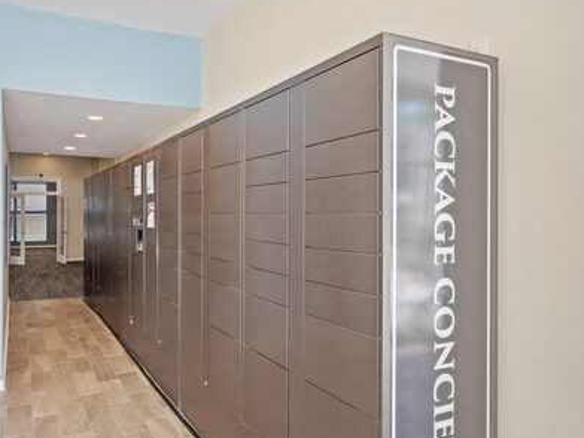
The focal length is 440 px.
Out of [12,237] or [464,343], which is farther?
[12,237]

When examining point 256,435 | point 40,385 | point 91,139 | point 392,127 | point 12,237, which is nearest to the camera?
point 392,127

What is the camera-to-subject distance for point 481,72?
1.78 metres

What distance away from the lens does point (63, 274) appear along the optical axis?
816 centimetres

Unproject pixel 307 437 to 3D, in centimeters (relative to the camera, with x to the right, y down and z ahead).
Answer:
(5, 92, 187)

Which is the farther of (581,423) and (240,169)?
(240,169)

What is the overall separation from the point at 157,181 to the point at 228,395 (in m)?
1.90

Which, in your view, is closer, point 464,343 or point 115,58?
point 464,343

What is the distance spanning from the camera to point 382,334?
4.94 ft

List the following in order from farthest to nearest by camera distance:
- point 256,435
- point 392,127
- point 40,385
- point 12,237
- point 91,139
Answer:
point 12,237 > point 91,139 > point 40,385 > point 256,435 > point 392,127

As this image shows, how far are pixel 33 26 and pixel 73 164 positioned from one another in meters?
6.25

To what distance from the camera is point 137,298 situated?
4.13 m

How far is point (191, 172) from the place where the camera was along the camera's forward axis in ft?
9.71

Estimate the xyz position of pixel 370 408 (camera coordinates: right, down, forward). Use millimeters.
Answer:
(252, 647, 1549)

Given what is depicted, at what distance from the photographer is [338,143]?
5.57 feet

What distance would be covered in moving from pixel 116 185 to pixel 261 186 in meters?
3.34

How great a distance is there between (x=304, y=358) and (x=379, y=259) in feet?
2.11

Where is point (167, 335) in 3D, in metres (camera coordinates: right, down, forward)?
(-1.01, 0.95, 3.40)

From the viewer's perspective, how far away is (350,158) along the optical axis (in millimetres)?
1635

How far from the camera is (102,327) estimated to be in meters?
5.55

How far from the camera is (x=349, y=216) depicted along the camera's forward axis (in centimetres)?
164

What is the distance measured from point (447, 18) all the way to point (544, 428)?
166cm

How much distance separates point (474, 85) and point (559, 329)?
909 millimetres
